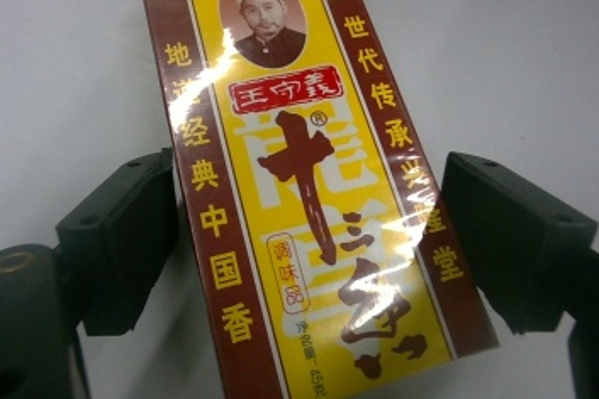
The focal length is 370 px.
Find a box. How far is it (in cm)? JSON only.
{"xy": [347, 309], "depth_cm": 7.6}
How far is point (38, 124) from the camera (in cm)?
10.5
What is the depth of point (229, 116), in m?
0.087
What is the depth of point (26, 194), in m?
0.099
